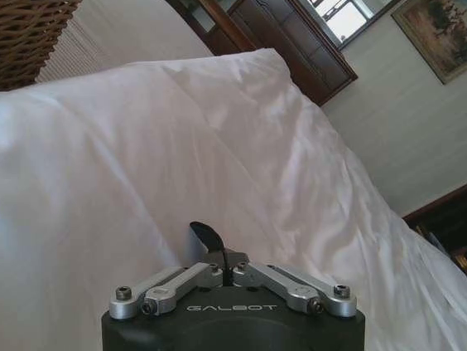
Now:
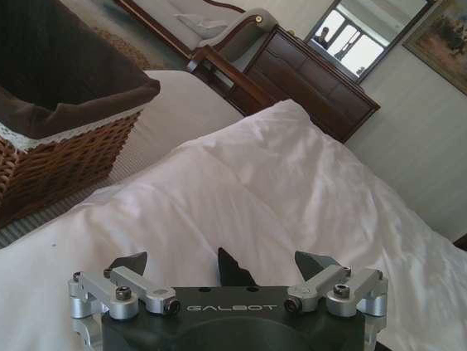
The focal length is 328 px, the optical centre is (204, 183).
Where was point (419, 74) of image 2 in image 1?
[401, 49]
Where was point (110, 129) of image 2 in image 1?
[17, 11]
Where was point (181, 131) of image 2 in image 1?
[143, 61]
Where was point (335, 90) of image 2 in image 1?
[317, 52]
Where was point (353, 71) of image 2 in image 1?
[336, 36]
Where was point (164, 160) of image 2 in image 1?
[97, 72]
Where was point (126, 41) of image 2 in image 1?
out of view
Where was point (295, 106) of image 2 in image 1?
[277, 56]
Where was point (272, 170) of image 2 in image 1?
[248, 119]
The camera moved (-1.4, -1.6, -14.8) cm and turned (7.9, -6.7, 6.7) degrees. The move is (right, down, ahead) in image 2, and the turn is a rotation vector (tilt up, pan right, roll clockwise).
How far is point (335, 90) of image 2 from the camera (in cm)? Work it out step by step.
Match in image 1: (317, 52)
Lens distortion: small
Corrected for the turn = (317, 52) rotated by (-7.9, 6.7, -6.7) degrees = (341, 83)
Disparity in y = 83 - 90 = -7 px, too small to triangulate
Depth ~ 284.7 cm
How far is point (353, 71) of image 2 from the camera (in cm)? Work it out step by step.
Match in image 1: (336, 36)
Lens distortion: small
Corrected for the turn = (336, 36) rotated by (-7.9, 6.7, -6.7) degrees = (358, 65)
Disparity in y = 65 - 71 = -6 px, too small to triangulate
Depth ~ 314.0 cm
